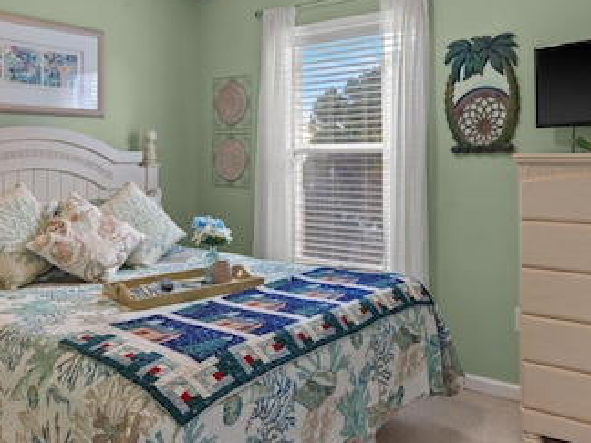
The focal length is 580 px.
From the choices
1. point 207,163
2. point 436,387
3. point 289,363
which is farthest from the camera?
point 207,163

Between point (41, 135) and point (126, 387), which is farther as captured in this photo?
point (41, 135)

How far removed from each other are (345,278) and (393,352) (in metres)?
0.42

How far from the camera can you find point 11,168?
3284 millimetres

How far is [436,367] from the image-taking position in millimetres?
2740

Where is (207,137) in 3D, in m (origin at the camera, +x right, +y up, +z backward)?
(-0.66, 0.64, -4.37)

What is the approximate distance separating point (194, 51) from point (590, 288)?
3.18 metres

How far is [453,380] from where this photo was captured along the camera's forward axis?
2809 millimetres

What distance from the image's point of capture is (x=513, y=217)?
300cm

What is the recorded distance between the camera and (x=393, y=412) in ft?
8.17

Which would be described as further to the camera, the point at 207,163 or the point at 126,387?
the point at 207,163

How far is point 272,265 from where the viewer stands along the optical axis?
303cm

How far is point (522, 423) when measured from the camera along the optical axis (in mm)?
2689

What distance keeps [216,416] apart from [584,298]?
1.63 meters

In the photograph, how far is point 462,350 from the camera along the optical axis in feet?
10.8

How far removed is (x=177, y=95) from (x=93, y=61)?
2.32ft

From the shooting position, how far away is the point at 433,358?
2.72 metres

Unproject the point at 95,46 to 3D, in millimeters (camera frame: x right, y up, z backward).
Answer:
(-1284, 1135, -3712)

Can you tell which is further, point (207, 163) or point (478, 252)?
point (207, 163)

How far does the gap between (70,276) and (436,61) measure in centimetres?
224

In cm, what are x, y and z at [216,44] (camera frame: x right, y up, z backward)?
(-59, 132, -425)

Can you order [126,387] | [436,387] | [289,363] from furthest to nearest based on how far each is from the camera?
[436,387] > [289,363] > [126,387]

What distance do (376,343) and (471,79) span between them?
61.7 inches
